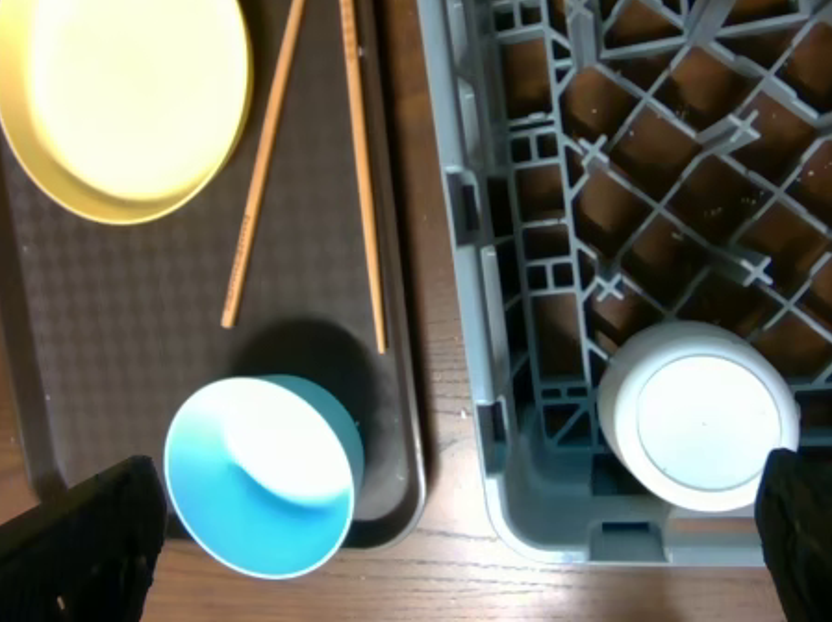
Input: In your own frame, how far and which ways do you need to move to touch the light blue bowl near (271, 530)? No need to be exact. Reply in plain English.
Output: Estimate: 11 centimeters to the left, 22 centimeters down and 20 centimeters forward.
Input: In the direction the gripper is pointing, how far off is the brown serving tray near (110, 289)? No need to be exact. Tell me briefly.
Output: Approximately 29 centimeters.
Input: gripper has to go right for the yellow plate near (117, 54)? Answer yes or no.
Output: no
Input: What side-to-side motion aligns the claw with the brown serving tray? No need to be exact. Tell me briefly.
Output: For the brown serving tray: 23 centimeters to the left.
Input: How far should the fingers shift up or down, in the wrist frame, to be in line with the yellow plate? No need to be exact. Answer in a sentence.
Output: That's 5 centimeters up, gripper frame.
